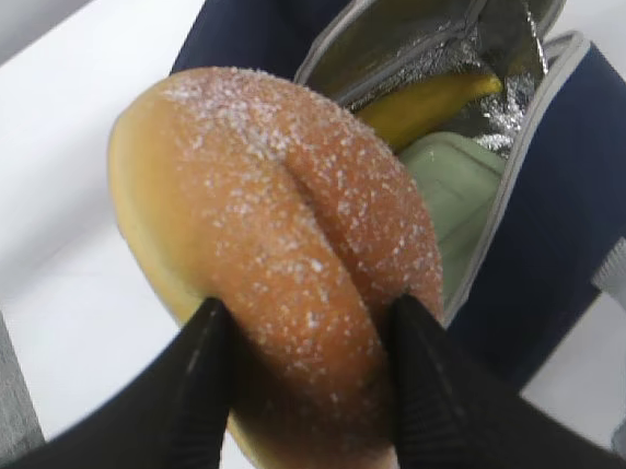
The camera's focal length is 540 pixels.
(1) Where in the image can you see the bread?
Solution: [280, 273]
